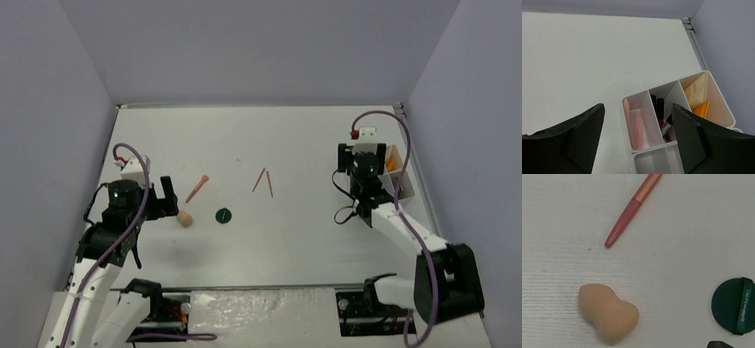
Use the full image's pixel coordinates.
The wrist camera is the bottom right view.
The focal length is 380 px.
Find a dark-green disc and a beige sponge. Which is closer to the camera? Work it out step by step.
Dark-green disc: at (738, 306), depth: about 34.5 cm
Beige sponge: at (608, 313), depth: about 30.6 cm
Comparison: 30.6 < 34.5
Closer to the camera: beige sponge
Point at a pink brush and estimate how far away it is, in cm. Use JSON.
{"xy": [641, 194], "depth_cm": 34.5}
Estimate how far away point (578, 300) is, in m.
0.323
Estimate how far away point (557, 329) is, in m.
0.331
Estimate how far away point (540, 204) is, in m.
0.342
